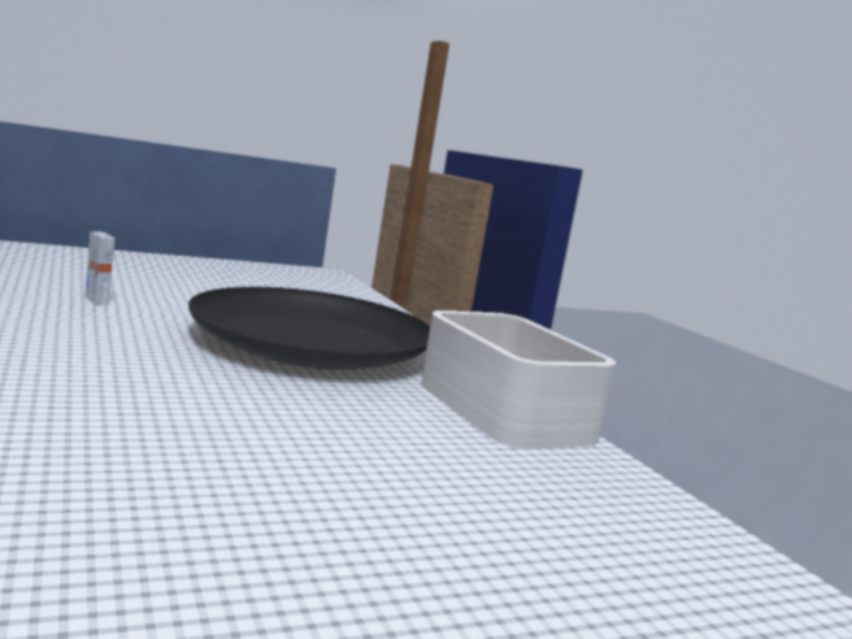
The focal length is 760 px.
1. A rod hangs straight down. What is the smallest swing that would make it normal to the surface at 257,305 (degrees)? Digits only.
30
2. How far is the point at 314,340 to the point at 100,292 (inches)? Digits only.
8
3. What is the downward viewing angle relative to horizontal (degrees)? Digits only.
12
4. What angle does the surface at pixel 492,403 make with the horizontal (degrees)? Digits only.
90
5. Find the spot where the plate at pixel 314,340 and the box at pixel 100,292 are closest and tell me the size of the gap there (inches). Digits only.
3
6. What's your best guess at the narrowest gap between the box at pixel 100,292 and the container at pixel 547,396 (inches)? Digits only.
12
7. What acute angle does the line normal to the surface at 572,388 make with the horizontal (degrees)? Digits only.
0
